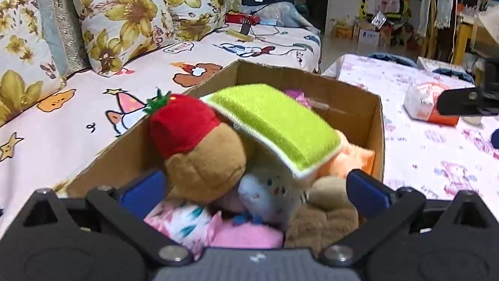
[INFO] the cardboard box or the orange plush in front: The orange plush
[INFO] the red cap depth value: 7.4 inches
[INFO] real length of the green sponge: 3.8 inches
